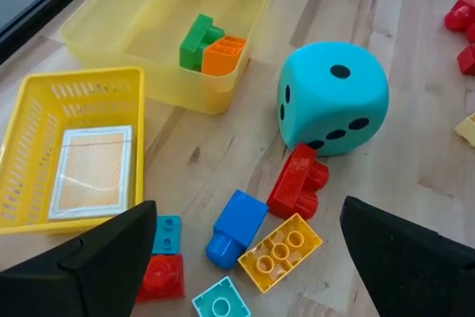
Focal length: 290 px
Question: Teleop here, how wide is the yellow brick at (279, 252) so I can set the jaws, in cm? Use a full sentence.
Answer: To grasp the yellow brick at (279, 252), the gripper must open about 3.1 centimeters.

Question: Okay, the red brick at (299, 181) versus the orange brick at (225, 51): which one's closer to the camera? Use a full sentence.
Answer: Measured from the camera, the closer of the red brick at (299, 181) and the orange brick at (225, 51) is the red brick.

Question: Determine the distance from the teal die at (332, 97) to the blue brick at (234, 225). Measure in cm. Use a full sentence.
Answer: Measured point to point, the teal die at (332, 97) and the blue brick at (234, 225) are 12.9 centimeters apart.

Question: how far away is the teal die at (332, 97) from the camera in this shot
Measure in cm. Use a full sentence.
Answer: Seen from the camera, the teal die at (332, 97) lies at a depth of 22.7 centimeters.

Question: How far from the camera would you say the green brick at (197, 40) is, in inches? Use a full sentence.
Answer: In camera coordinates, the green brick at (197, 40) has a depth of 12.8 inches.

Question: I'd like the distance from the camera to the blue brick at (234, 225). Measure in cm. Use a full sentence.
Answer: From where the picture was taken, the blue brick at (234, 225) is about 22.6 centimeters away.

